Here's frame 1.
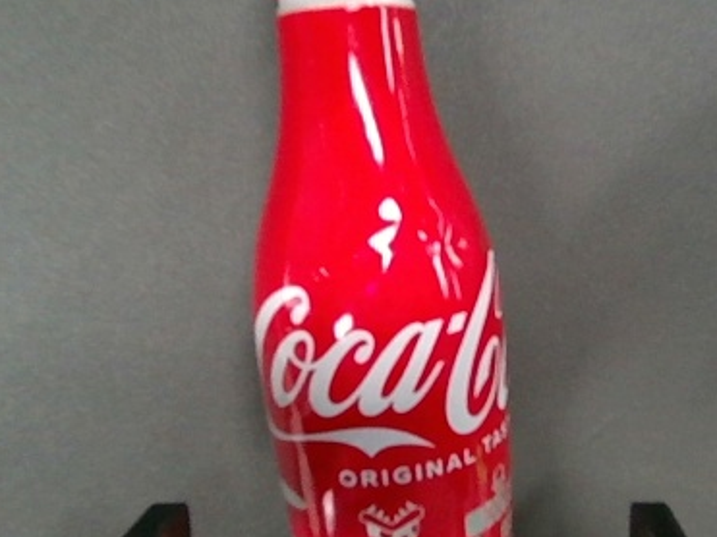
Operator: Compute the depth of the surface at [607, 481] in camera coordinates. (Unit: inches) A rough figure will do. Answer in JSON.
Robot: {"answer_in": 8}
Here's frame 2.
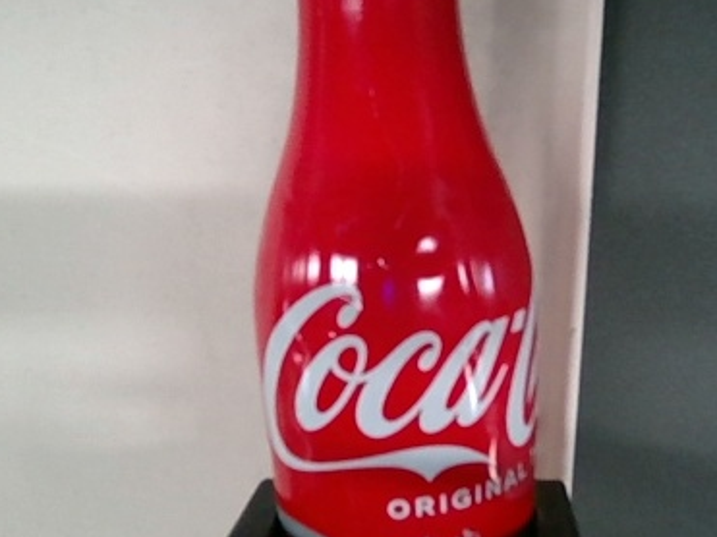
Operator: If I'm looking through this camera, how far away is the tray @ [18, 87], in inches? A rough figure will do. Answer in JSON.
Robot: {"answer_in": 8}
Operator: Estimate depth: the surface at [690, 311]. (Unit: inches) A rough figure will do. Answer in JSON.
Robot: {"answer_in": 7}
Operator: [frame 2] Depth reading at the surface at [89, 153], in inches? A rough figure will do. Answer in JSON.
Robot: {"answer_in": 8}
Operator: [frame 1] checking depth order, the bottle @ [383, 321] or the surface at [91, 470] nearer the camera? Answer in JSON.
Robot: {"answer": "bottle @ [383, 321]"}
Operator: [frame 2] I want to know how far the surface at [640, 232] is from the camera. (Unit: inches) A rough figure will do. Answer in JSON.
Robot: {"answer_in": 7}
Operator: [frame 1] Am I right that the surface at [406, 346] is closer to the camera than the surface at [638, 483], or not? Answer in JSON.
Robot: {"answer": true}
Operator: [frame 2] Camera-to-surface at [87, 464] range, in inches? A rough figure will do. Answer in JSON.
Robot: {"answer_in": 8}
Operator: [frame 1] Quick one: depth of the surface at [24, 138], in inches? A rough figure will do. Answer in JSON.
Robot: {"answer_in": 7}
